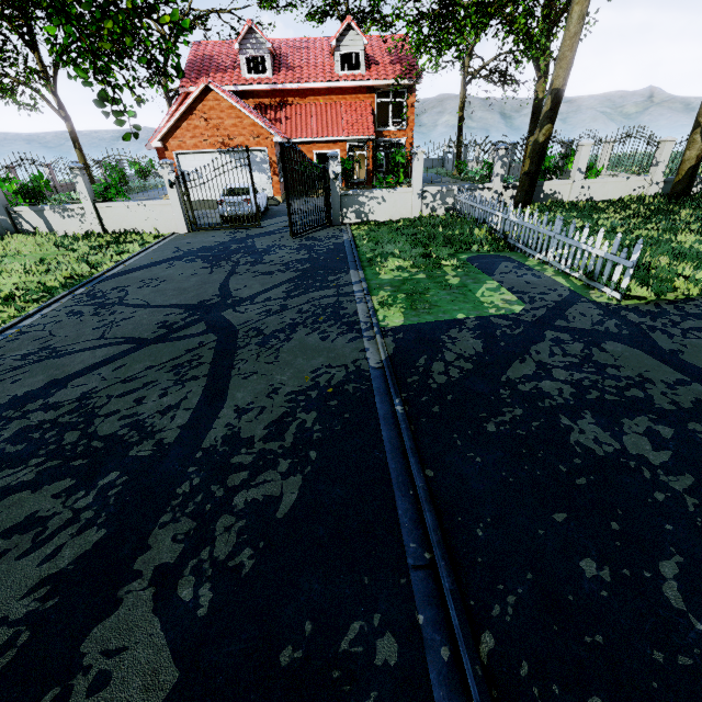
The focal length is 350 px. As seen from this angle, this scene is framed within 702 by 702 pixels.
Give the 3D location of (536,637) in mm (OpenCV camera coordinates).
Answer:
(1197, 1847, 2260)

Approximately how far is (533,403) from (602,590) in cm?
205

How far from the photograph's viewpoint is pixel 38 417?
440cm

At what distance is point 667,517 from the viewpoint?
2.85m

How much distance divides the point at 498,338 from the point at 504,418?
1904mm

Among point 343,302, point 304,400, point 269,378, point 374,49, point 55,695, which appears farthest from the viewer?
point 374,49

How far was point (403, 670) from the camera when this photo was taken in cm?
217

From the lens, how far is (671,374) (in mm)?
4465

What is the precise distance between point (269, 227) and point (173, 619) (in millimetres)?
14055

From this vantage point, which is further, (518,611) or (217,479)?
(217,479)

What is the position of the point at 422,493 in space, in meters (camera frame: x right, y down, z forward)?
(0.66, 1.30, 3.21)

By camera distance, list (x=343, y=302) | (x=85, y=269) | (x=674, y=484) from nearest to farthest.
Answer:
1. (x=674, y=484)
2. (x=343, y=302)
3. (x=85, y=269)

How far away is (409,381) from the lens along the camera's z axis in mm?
4773

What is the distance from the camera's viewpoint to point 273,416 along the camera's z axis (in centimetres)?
425

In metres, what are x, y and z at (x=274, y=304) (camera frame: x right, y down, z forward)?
(-1.59, -0.97, 7.32)

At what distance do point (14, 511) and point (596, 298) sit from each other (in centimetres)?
879

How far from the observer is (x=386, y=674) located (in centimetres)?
216

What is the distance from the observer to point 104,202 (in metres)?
14.0

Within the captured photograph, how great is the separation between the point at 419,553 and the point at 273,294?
6212 millimetres

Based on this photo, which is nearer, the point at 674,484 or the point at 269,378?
the point at 674,484

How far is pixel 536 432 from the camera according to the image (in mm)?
3748

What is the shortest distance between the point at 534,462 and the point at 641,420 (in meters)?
1.43

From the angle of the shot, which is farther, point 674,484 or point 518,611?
point 674,484
